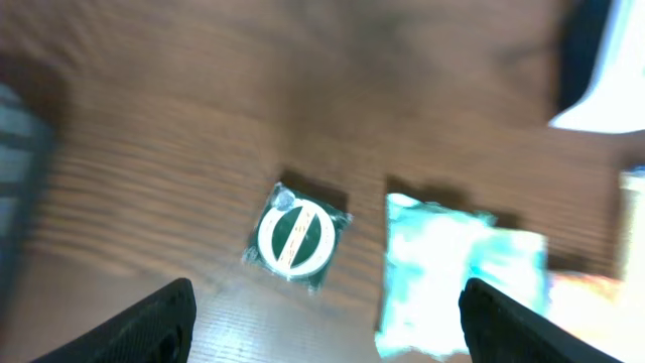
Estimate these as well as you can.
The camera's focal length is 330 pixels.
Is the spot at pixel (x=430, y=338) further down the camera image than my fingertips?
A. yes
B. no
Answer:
A.
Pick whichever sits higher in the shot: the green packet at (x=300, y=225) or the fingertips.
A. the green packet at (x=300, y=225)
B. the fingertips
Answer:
A.
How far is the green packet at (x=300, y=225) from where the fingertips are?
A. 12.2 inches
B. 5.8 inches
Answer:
B.
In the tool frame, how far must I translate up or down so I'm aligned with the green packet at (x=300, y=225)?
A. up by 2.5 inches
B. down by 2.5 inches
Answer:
B.
